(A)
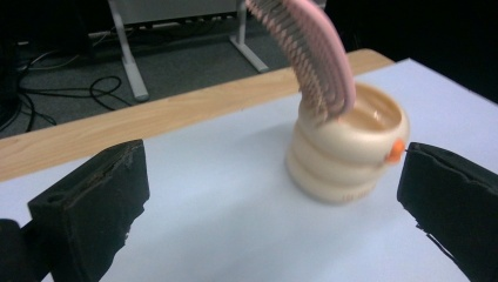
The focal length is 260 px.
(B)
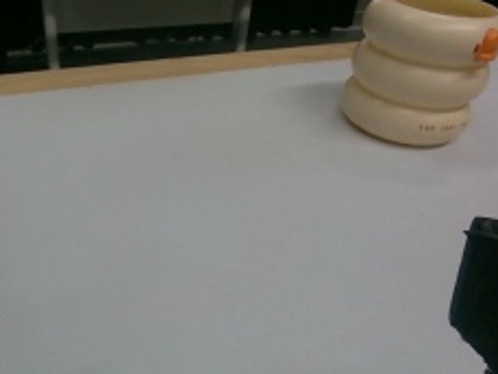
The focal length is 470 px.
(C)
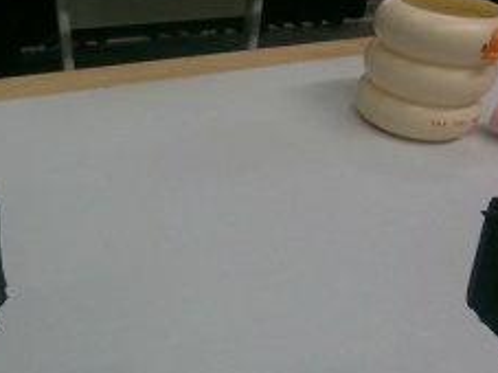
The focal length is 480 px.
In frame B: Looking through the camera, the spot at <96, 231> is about 26.5 cm away.
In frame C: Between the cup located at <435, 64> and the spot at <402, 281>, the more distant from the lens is the cup located at <435, 64>.
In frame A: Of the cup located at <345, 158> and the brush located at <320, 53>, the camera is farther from the cup.
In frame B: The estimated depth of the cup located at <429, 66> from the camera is 36.8 cm.
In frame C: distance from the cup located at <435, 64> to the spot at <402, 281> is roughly 18.3 cm
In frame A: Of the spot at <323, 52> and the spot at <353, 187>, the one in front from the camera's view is the spot at <323, 52>.
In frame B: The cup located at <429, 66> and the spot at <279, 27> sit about 207.9 cm from each other.
